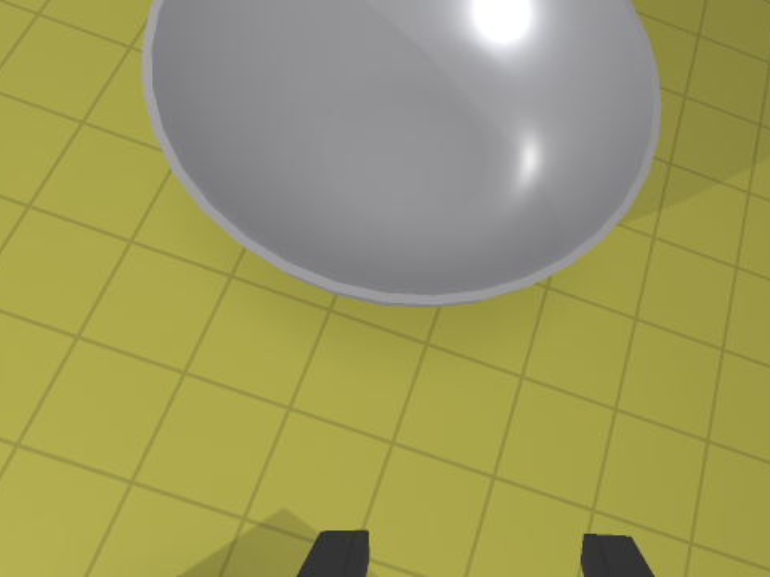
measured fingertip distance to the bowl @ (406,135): 0.20 m.
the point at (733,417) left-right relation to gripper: Right.
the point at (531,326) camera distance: 0.26 m.
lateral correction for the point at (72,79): Left.
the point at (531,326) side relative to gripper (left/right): Right.
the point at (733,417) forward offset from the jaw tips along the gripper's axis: 0.14 m.
